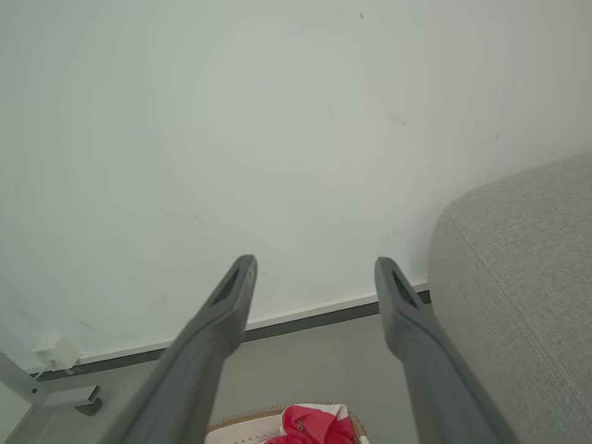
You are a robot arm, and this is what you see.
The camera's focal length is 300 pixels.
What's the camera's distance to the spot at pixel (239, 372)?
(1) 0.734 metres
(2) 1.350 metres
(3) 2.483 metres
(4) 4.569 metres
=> 1
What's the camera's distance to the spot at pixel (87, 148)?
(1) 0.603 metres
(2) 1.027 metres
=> 1
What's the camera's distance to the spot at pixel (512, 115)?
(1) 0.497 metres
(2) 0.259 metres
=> 1
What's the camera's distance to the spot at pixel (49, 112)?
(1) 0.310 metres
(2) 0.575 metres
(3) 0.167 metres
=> 2
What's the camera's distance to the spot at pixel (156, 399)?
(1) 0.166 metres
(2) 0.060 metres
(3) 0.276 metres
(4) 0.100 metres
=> 2
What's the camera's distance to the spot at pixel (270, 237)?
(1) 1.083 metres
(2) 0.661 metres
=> 2
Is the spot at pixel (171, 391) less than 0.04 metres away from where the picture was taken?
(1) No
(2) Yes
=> 1
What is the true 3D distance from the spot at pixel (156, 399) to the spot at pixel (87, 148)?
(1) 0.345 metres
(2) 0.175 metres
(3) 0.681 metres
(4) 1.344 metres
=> 3
